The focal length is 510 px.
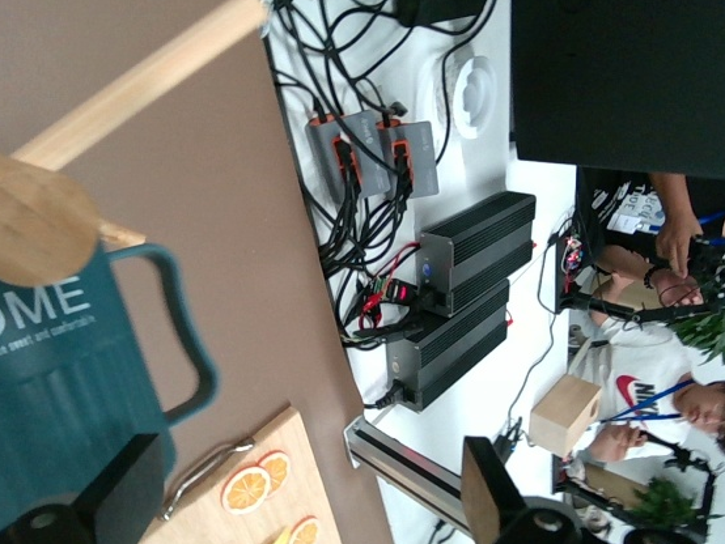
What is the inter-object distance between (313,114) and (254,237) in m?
0.143

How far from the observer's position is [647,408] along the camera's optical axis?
5.785 ft

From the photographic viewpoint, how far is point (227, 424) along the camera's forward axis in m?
0.529

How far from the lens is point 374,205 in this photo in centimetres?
60.3

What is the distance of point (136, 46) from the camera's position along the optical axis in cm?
37.6

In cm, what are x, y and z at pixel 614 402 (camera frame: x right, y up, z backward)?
(88.1, -45.6, -179.8)

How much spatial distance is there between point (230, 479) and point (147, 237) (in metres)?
0.273

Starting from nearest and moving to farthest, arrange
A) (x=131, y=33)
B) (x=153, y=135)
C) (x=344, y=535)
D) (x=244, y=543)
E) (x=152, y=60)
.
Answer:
1. (x=152, y=60)
2. (x=131, y=33)
3. (x=153, y=135)
4. (x=244, y=543)
5. (x=344, y=535)

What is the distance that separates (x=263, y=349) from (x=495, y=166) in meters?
0.494

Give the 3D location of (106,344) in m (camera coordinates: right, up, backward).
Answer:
(-0.080, -0.023, -0.156)

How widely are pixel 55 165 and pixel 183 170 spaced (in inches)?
12.16

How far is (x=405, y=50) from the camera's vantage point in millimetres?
604

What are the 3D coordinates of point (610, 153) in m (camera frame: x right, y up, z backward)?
(0.283, 0.136, -0.587)

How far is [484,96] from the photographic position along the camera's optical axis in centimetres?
71.0

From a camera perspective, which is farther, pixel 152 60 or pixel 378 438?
pixel 378 438

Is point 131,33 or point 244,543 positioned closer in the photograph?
point 131,33

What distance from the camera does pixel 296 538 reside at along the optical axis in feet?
2.071

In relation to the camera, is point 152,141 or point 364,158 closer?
point 152,141

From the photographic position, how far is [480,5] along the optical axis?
67.7 cm

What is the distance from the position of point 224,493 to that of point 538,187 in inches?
29.60

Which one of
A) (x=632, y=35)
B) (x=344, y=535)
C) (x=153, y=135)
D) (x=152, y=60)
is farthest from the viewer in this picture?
(x=344, y=535)

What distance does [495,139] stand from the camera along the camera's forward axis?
0.800 m

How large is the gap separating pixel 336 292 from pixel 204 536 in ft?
0.989
